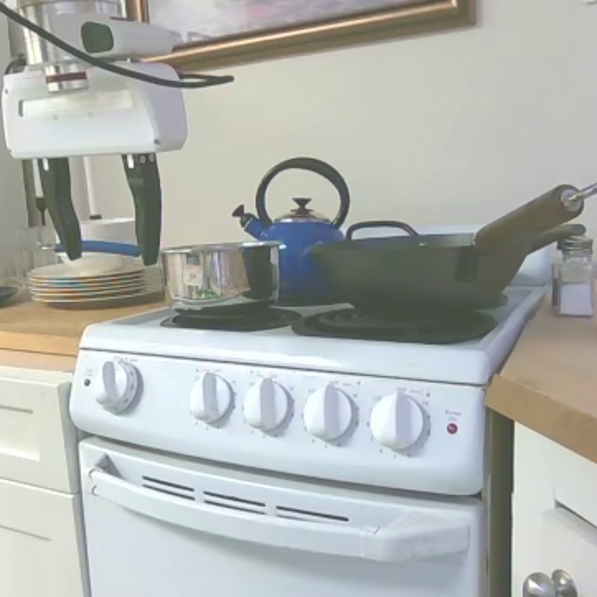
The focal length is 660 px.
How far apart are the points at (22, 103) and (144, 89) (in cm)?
15.9
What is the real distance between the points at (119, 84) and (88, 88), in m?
0.04
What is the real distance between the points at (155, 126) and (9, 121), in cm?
18.3
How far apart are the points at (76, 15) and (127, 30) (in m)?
0.05
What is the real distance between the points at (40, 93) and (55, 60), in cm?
6.1
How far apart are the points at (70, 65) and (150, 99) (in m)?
0.09
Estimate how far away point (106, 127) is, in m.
0.56
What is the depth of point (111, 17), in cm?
55.2
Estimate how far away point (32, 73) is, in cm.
60.9
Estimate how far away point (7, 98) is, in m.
0.61
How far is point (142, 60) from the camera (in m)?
0.53
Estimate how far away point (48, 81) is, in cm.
56.4
